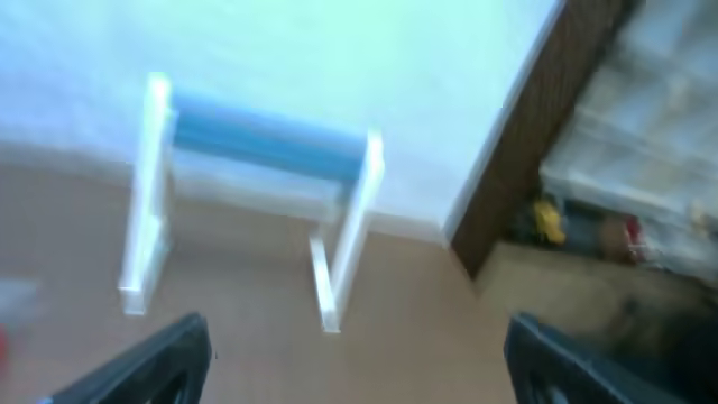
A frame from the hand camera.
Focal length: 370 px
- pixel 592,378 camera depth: 6.5 cm
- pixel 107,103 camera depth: 66.1 cm
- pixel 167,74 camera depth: 65.9 cm
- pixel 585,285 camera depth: 125.4 cm
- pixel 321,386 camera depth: 52.5 cm
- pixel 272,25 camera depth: 65.6 cm
